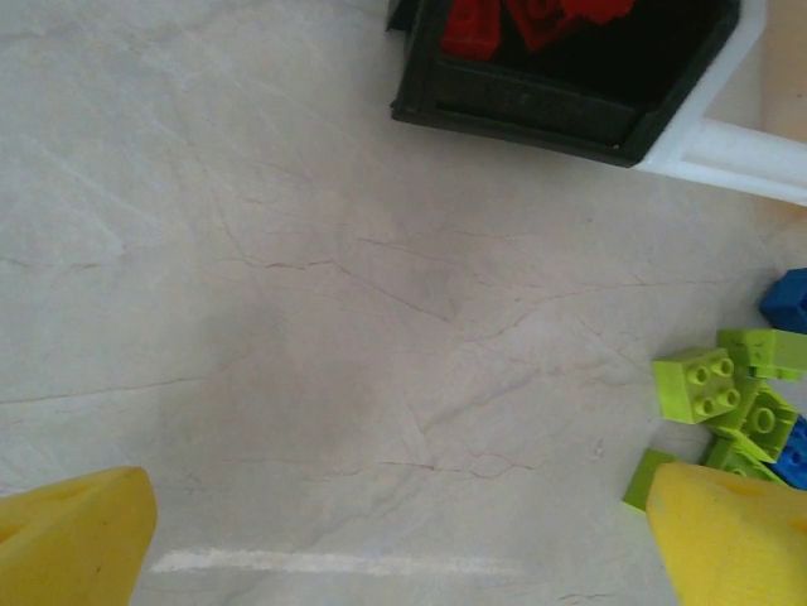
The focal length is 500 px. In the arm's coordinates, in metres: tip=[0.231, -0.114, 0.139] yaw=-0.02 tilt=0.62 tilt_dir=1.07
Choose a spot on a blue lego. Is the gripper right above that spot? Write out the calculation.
Blue lego: pixel (783, 306)
Spot straight below the gripper: (307, 412)
Offset right in the image: about 0.255 m
Offset up in the image: about 0.048 m
Image right, in the arm's axes = (cos(yaw), sin(yaw)) = (cos(-0.02), sin(-0.02)) = (1.000, -0.020)
Image up, in the arm's axes = (-sin(yaw), cos(yaw)) = (0.020, 1.000)
Move = offset right * image right + offset up * image up = 0.255 * (1.000, -0.020) + 0.048 * (0.020, 1.000) = (0.256, 0.043) m
New position = tip + move = (0.231, -0.114) + (0.256, 0.043) = (0.487, -0.071) m
Distance to move = sqrt(0.256^2 + 0.043^2) = 0.260 m
Lined up (within 0.02 m)? 0.260 >= 0.02, so no
